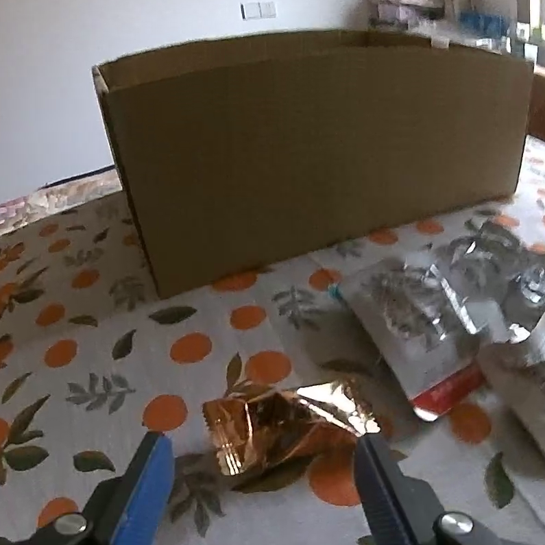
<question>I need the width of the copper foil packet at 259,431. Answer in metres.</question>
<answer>0.027 metres</answer>
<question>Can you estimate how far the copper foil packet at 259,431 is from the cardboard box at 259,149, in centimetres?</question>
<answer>13.8 centimetres</answer>
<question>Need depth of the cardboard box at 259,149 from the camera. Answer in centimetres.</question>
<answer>19.9 centimetres</answer>
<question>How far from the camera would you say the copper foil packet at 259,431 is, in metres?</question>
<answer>0.149 metres</answer>
